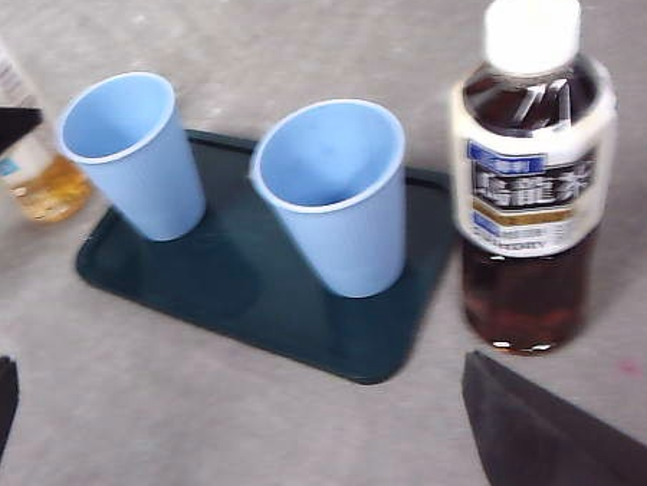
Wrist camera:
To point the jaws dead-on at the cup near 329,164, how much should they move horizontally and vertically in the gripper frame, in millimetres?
Aligning the claw with the cup near 329,164 in the gripper's frame takes 56 millimetres to the right and 43 millimetres down.
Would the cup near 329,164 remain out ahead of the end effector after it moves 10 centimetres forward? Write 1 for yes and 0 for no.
1
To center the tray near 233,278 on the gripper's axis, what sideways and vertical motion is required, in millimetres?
The sideways and vertical offset from the gripper's axis to the tray near 233,278 is 5 millimetres to the left and 130 millimetres down.
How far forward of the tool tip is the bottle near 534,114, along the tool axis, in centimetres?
The forward offset of the bottle near 534,114 from the gripper's fingertips along the approach axis is 13 centimetres.
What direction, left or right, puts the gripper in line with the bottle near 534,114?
In this image, the bottle near 534,114 sits on the gripper's right.
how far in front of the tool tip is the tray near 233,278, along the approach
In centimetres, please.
The fingertips would draw level with the tray near 233,278 after a forward move of 30 centimetres.
